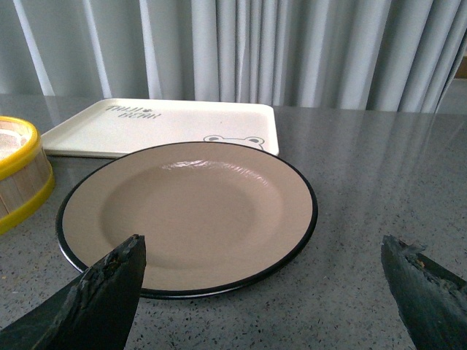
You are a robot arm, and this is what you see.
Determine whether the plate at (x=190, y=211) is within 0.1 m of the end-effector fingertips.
no
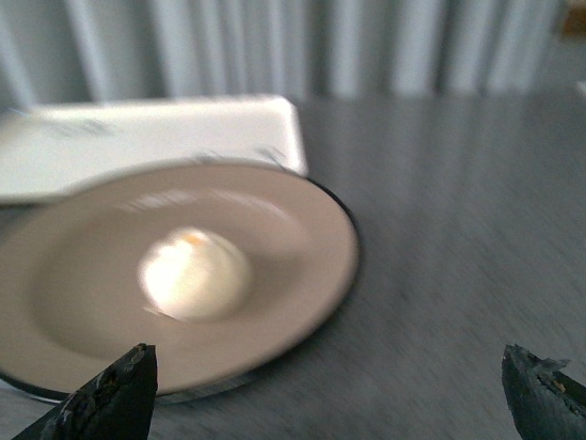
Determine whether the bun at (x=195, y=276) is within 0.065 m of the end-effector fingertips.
no
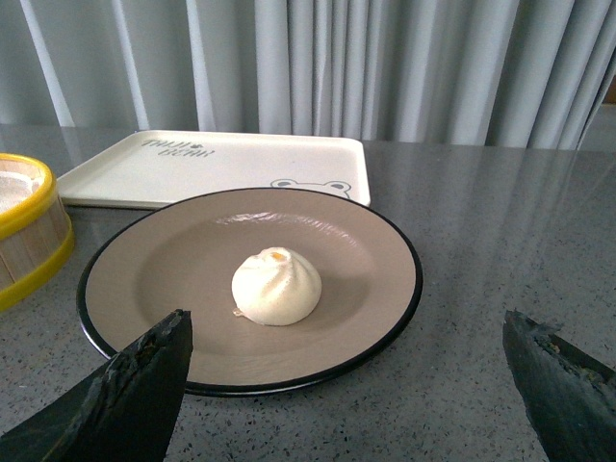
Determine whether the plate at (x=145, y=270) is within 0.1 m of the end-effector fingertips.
no
